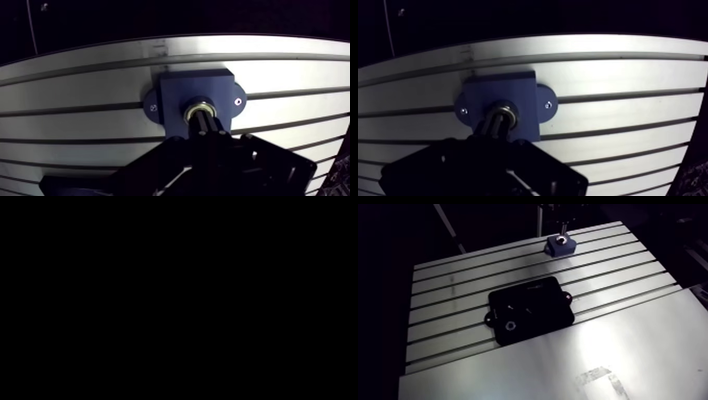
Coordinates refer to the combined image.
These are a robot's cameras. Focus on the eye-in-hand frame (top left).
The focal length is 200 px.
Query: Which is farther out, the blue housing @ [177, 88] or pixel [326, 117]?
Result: pixel [326, 117]
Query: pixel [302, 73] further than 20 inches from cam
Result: nope
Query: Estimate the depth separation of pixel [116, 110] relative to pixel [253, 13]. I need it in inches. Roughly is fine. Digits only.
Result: 2
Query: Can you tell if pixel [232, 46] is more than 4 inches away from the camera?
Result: yep
